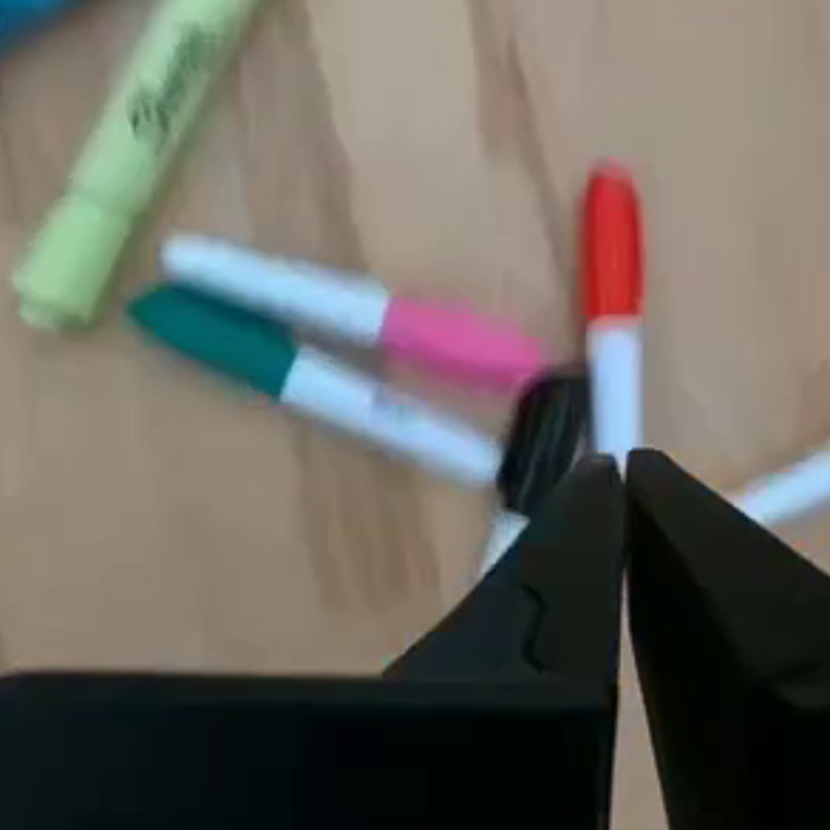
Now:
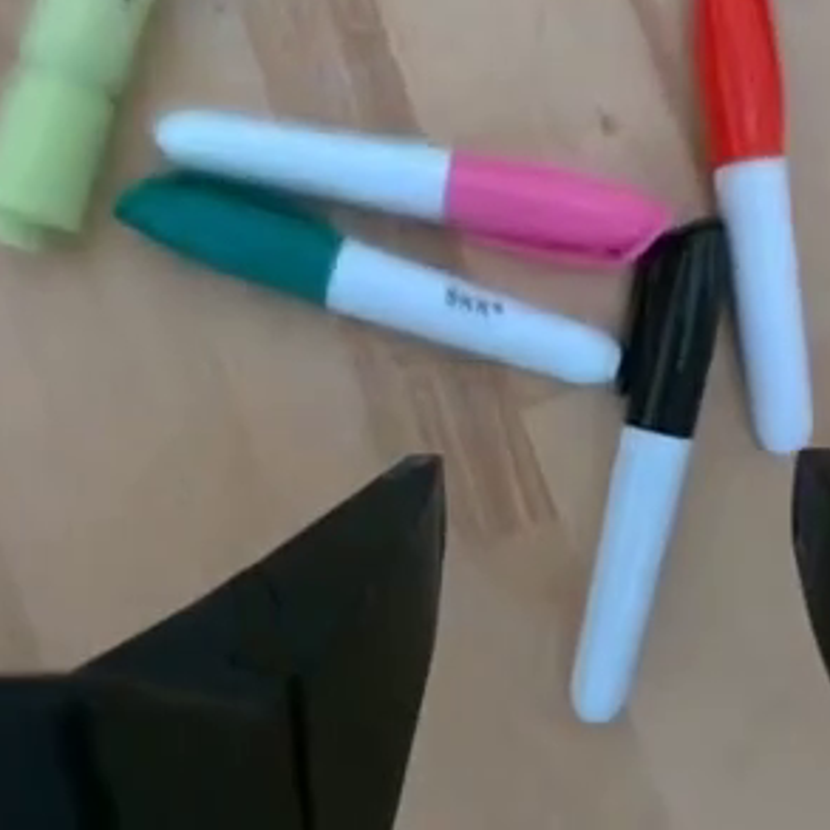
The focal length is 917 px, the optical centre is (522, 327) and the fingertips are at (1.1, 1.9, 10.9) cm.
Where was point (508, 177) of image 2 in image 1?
[430, 317]
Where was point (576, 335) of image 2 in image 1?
[469, 442]
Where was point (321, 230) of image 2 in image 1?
[283, 343]
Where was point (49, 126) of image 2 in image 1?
[84, 240]
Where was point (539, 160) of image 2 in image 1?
[455, 308]
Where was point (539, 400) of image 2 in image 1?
[437, 487]
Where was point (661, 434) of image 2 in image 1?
[526, 522]
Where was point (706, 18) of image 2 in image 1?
[590, 213]
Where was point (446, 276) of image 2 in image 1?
[374, 388]
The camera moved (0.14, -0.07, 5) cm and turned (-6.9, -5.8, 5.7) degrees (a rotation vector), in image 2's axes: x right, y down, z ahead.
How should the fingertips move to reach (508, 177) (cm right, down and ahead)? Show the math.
In image 1: (430, 317)
Lens distortion: small
Corrected for the turn = (430, 317) rotated by (6.9, 5.8, -5.7) degrees = (517, 211)
Parallax in y = 211 - 177 = 34 px
Pixels from centre = 211 - 327 = -116 px
Depth = (focal length * move down - pixels from centre * move ahead) / parallax = (917 * (-0.07) - (-116) * 5) / 34 = (-64.19 - (-580)) / 34 = 515.81 / 34 = 15.2 cm
Right of the camera = (x - centre x) * depth / focal length = (508 - 522) * 15.2 / 917 = -0.2 cm
Down from the camera = (y - centre y) * depth / focal length = (177 - 327) * 15.2 / 917 = -2.5 cm
From the fingertips = (right, down, depth) - fingertips = (-0.2, -2.5, 15.2) - (1.1, 1.9, 10.9) = (-1.3, -4.4, 4.3) cm
Between the fingers? no
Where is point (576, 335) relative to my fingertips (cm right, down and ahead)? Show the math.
In image 1: (469, 442)
Lens distortion: small
Corrected for the turn = (469, 442) rotated by (6.9, 5.8, -5.7) degrees = (568, 331)
Parallax in x = 568 - 576 = -8 px, too small to triangulate
Estimated depth ≈ 15.6 cm
Right of the camera = (x - centre x) * depth / focal length = (576 - 522) * 15.6 / 917 = 0.9 cm
Down from the camera = (y - centre y) * depth / focal length = (335 - 327) * 15.6 / 917 = 0.1 cm
From the fingertips = (right, down, depth) - fingertips = (0.9, 0.1, 15.6) - (1.1, 1.9, 10.9) = (-0.2, -1.8, 4.7) cm
Between the fingers? no
